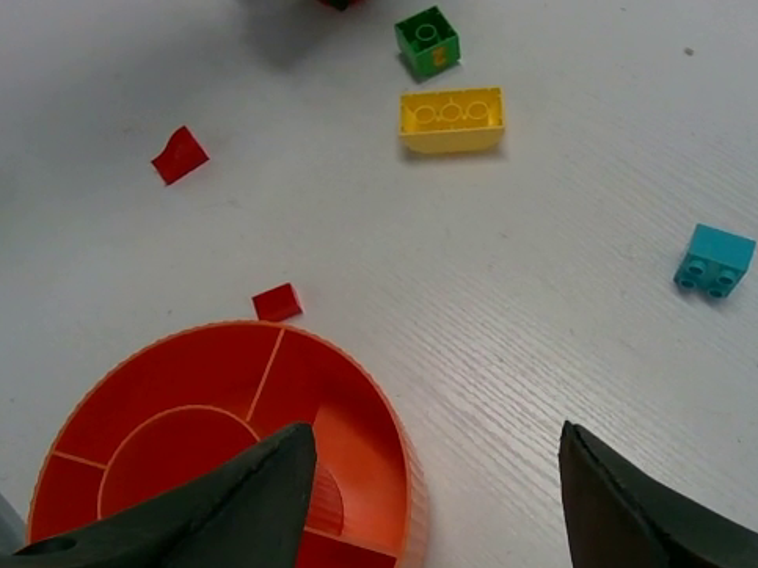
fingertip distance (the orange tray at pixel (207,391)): 6.8 inches.
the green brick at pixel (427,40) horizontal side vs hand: Left.
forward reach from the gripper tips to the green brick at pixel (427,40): 12.9 inches.
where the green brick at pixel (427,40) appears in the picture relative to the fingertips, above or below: Above.
